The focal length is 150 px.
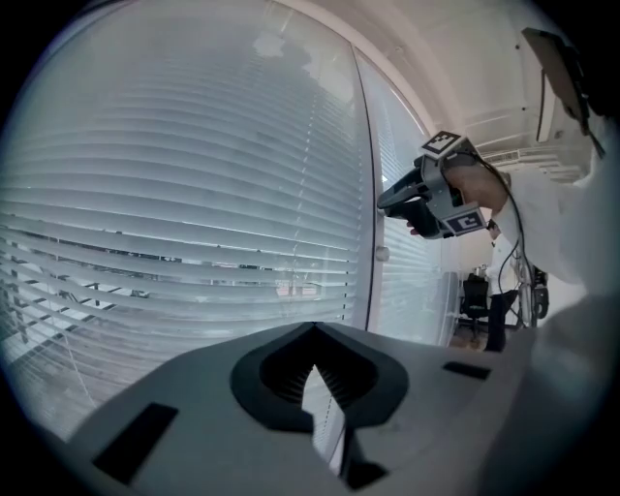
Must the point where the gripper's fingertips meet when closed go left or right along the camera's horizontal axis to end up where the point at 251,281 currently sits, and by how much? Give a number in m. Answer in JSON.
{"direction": "left", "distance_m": 0.089}

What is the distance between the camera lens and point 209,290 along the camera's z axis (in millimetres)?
156

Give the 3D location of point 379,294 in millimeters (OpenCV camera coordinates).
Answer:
(147, 101, 292)

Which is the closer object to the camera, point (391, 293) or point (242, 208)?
point (242, 208)

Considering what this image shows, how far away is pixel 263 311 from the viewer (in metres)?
0.192

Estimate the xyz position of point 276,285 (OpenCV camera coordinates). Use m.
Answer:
(-0.050, 0.053, 0.204)

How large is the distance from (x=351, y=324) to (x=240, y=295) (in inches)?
8.83

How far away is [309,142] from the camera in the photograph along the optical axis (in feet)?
0.790

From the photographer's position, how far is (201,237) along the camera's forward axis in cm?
15.3

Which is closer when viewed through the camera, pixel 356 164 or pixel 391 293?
pixel 356 164

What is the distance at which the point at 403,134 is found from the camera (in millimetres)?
536

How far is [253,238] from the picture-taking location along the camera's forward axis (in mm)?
189

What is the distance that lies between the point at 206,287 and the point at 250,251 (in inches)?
2.83

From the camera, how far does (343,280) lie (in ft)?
0.887

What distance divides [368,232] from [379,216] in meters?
0.046

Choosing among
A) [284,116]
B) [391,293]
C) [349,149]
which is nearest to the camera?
[284,116]

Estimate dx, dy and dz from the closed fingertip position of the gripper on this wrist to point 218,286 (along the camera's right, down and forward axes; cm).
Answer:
(-12.5, -0.6, 5.3)

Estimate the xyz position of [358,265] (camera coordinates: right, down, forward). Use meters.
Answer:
(0.097, 0.036, 0.290)

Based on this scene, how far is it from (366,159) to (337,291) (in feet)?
1.037

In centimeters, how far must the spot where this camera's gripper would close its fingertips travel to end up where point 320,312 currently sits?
14.4

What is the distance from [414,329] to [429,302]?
0.223 m

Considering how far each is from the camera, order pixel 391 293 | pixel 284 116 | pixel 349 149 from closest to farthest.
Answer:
pixel 284 116, pixel 349 149, pixel 391 293

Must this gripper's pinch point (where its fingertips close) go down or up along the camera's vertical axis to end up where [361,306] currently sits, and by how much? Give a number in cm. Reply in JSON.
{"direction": "down", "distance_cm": 6.7}

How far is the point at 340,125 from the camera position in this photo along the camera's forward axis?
0.288 meters

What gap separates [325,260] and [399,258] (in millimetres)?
286

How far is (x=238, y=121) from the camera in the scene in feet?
0.563
